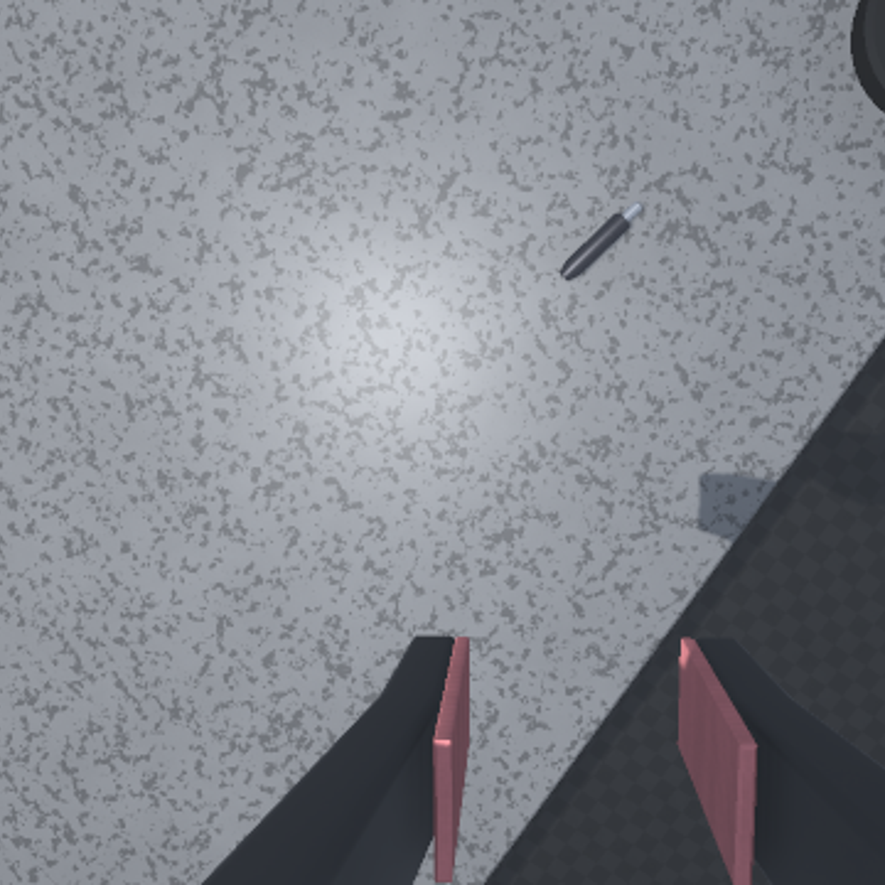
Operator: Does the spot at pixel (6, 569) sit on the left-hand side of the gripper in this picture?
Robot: Yes.
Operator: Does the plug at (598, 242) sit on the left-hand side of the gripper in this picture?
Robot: No.
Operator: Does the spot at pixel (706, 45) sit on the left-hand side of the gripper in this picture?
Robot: No.
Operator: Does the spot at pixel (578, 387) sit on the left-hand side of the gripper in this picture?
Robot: No.
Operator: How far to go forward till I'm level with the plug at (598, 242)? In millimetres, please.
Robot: ~280 millimetres.
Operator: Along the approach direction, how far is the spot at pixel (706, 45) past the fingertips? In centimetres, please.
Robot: ~28.8 centimetres.
